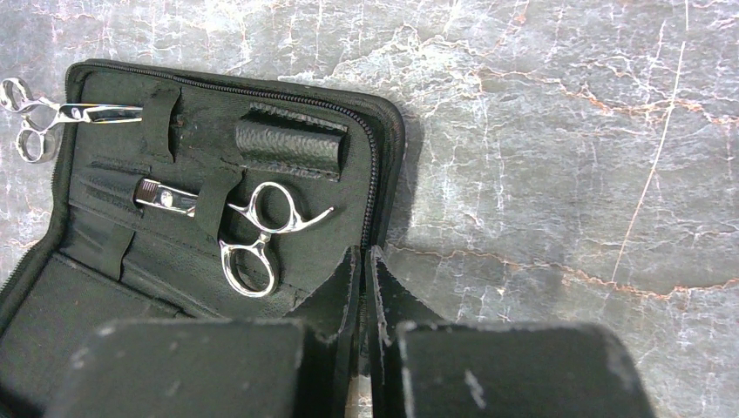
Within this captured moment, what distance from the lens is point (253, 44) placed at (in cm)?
18.9

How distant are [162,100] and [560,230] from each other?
19.7 centimetres

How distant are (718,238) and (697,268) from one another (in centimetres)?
1.1

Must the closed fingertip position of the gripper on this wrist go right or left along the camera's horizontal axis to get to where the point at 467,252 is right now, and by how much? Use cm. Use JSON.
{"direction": "right", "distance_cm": 4.1}

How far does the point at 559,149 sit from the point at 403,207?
0.063 meters

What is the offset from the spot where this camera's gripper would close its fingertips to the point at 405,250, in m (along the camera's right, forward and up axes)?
(0.017, 0.009, 0.000)

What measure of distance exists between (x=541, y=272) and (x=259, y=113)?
136mm

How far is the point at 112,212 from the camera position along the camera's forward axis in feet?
0.716

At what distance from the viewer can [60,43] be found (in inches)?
9.91

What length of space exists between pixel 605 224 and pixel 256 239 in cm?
14.4

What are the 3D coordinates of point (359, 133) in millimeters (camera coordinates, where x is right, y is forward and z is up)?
(-3, 153, 31)

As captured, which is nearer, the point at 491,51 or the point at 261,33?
the point at 491,51

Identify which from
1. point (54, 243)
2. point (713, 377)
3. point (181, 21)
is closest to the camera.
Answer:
point (713, 377)

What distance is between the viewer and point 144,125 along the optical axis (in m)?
0.200

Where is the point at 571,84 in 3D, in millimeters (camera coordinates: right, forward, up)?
(73, 134, 45)

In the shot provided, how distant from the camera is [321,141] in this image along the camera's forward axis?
15.5 centimetres

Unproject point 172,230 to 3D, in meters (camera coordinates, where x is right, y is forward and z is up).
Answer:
(-0.104, 0.199, -0.011)

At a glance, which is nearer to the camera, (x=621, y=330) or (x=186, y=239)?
(x=621, y=330)

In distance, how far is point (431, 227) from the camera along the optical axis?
155 millimetres

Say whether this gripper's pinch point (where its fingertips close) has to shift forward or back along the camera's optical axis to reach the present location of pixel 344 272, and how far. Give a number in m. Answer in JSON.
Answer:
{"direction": "back", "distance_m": 0.039}

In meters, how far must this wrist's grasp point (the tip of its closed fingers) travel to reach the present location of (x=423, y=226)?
0.027

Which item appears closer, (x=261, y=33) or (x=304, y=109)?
(x=304, y=109)

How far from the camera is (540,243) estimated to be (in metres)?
0.139

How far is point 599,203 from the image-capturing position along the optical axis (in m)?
0.131

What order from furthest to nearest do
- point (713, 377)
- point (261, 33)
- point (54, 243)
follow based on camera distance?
point (54, 243) → point (261, 33) → point (713, 377)

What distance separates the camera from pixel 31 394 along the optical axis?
0.228 m

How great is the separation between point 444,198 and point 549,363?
12.3 centimetres
